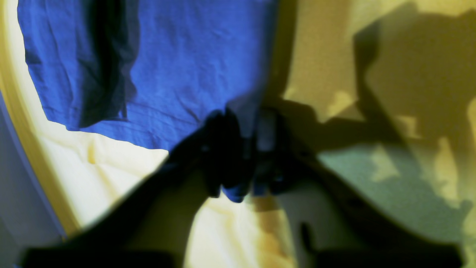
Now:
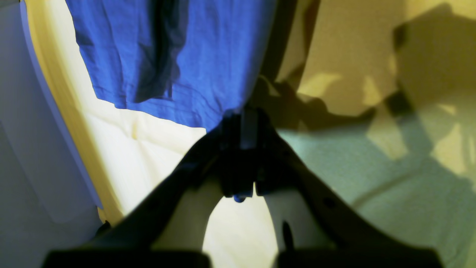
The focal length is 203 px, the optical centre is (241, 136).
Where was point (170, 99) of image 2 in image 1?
[125, 119]
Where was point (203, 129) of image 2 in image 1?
[163, 150]
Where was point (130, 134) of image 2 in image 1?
[87, 158]
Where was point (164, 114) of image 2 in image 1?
[121, 136]
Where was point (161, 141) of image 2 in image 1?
[120, 164]
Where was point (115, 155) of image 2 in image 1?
[74, 182]
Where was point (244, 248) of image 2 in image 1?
out of view
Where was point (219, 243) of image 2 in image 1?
out of view
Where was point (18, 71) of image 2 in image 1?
out of view
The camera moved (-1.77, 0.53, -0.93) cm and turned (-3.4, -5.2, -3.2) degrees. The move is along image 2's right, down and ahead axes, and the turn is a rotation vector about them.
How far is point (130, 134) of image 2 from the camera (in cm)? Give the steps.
In image 1: (87, 158)
Lens distortion: small
With the camera's turn undone = (87, 158) rotated by (3.4, 5.2, 3.2) degrees = (114, 137)
Shift in x = 114 − 130 = -16 px
Pixels from centre = 114 − 241 = -127 px
Depth = (focal length × move right − pixels from centre × move ahead) / shift = (203 × (-1.77) − (-127) × (-0.93)) / (-16) = (-359.31 − 118.11) / (-16) = -477.42 / (-16) = 29.8 cm
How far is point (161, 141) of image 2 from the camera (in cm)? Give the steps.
In image 1: (120, 164)
Lens distortion: small
With the camera's turn undone = (120, 164) rotated by (3.4, 5.2, 3.2) degrees = (143, 145)
Shift in x = 143 − 161 = -18 px
Pixels from centre = 143 − 241 = -98 px
Depth = (focal length × move right − pixels from centre × move ahead) / shift = (203 × (-1.77) − (-98) × (-0.93)) / (-18) = (-359.31 − 91.14) / (-18) = -450.45 / (-18) = 25.0 cm
